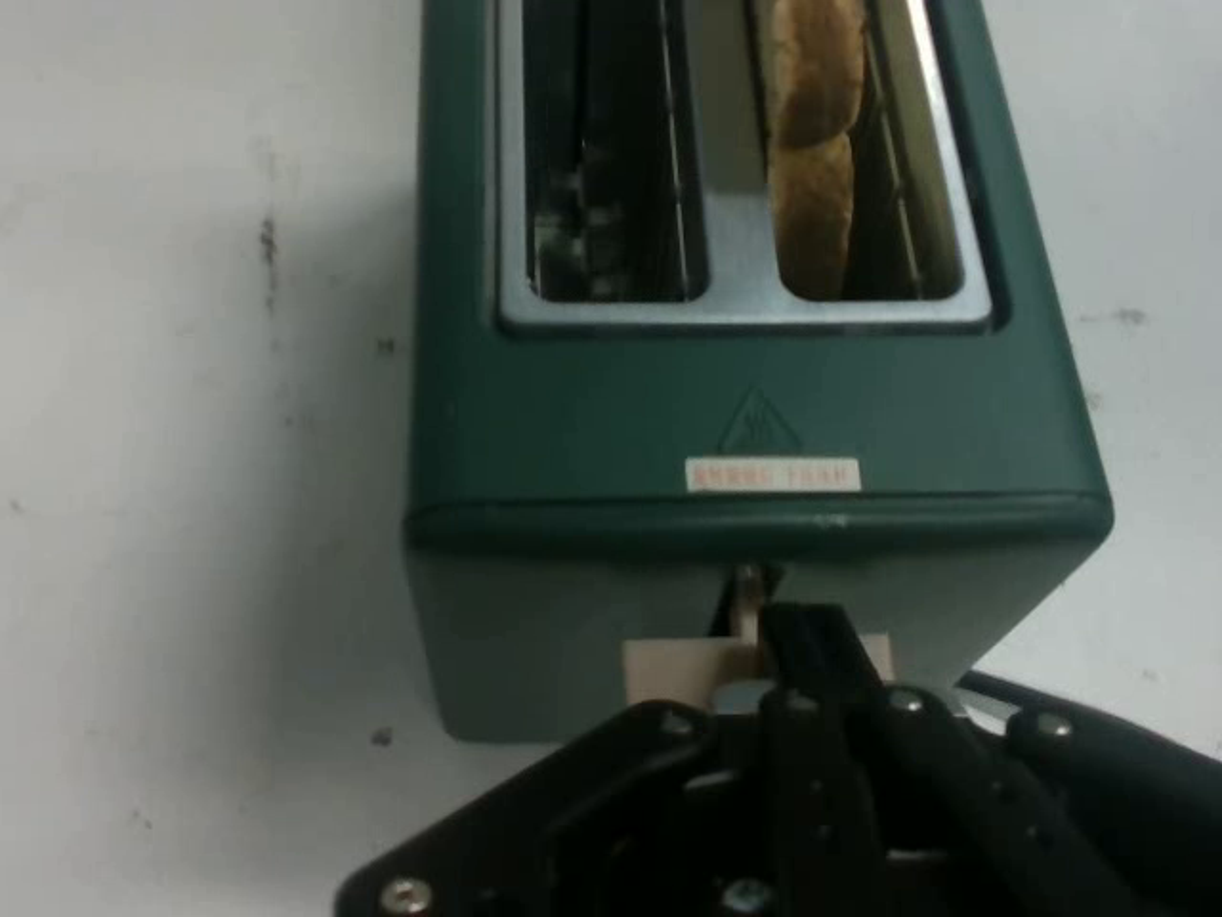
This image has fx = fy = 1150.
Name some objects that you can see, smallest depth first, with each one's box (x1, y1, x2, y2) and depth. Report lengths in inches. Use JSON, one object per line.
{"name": "toasted bread slice", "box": [754, 0, 867, 149], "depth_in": 7.9}
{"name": "green toaster", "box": [405, 0, 1113, 741], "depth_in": 8.0}
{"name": "toasted bread slice", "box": [769, 134, 853, 300], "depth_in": 8.7}

